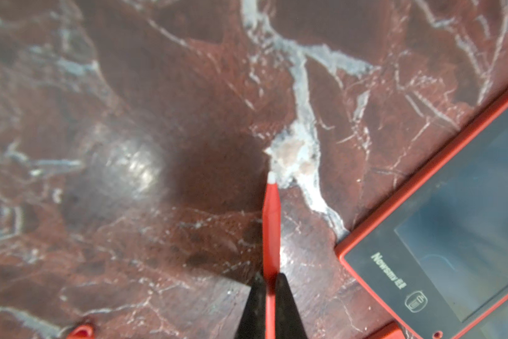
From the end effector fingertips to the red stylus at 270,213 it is 4 cm.
